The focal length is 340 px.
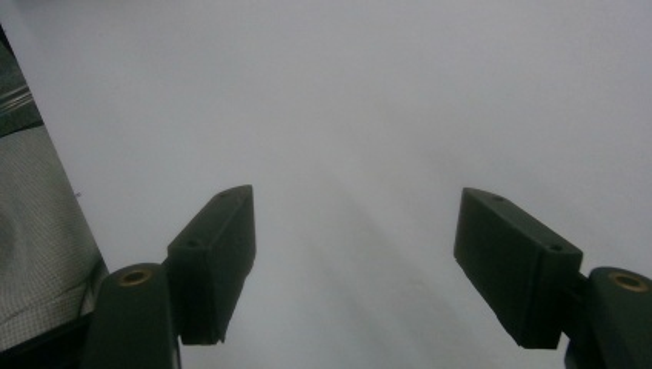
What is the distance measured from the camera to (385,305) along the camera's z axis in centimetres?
17.5

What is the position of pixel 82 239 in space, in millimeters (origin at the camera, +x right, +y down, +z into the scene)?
(-192, 43, 263)

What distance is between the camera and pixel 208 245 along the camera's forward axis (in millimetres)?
69

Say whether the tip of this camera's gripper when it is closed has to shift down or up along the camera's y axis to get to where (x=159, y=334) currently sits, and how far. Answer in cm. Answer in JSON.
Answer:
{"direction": "down", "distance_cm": 1.7}

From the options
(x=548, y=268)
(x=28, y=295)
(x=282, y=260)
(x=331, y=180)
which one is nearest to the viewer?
(x=548, y=268)

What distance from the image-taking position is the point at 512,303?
0.076m

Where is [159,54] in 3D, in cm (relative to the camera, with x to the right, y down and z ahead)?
(-13.5, -10.5, 26.9)

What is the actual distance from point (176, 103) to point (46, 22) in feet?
0.544

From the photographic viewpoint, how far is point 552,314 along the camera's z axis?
0.230ft

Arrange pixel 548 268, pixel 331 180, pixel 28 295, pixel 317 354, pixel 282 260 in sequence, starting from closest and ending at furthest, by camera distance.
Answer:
pixel 548 268, pixel 317 354, pixel 282 260, pixel 331 180, pixel 28 295

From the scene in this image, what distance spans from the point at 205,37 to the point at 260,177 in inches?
5.75

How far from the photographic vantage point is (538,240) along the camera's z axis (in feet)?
0.231

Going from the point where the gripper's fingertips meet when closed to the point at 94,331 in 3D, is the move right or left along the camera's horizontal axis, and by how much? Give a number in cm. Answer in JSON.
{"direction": "left", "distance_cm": 4.6}

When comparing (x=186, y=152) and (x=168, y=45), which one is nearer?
(x=186, y=152)

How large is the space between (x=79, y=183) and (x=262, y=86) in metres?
0.139

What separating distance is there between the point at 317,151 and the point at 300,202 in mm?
38

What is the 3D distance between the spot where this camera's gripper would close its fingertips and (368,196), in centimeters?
9.3

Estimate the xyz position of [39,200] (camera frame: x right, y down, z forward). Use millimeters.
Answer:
(-234, 13, 272)

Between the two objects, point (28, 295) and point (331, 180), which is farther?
point (28, 295)

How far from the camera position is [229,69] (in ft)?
0.848

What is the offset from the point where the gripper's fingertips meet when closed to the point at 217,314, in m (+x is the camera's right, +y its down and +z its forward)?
(-0.032, 0.021, -0.042)

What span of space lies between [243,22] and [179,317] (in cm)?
27.3

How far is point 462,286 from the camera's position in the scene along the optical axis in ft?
0.581

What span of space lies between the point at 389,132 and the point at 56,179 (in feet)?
0.911

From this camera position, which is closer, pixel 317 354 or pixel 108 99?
pixel 317 354

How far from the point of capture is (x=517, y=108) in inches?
9.08

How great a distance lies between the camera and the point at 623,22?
0.268m
